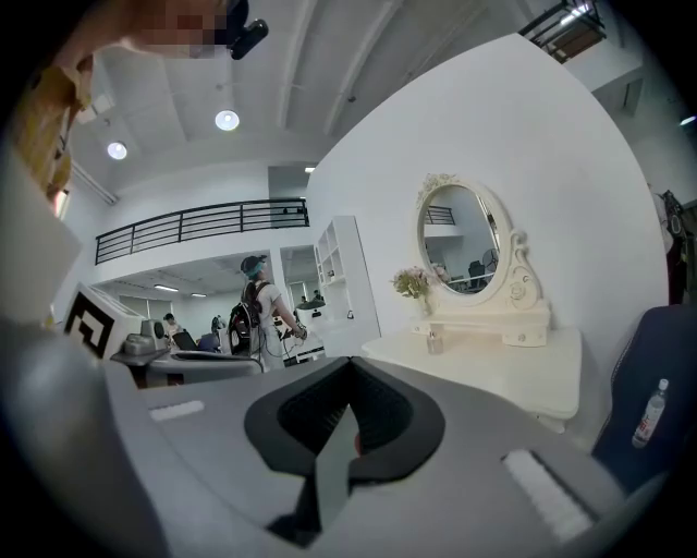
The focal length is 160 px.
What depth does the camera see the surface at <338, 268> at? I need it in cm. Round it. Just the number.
168

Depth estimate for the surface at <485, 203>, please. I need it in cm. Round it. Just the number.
54

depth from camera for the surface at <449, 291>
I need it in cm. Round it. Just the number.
81

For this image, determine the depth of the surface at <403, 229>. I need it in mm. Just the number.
1082

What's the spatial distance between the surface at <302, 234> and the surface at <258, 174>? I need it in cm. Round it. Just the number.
230

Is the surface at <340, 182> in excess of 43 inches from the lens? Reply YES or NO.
YES

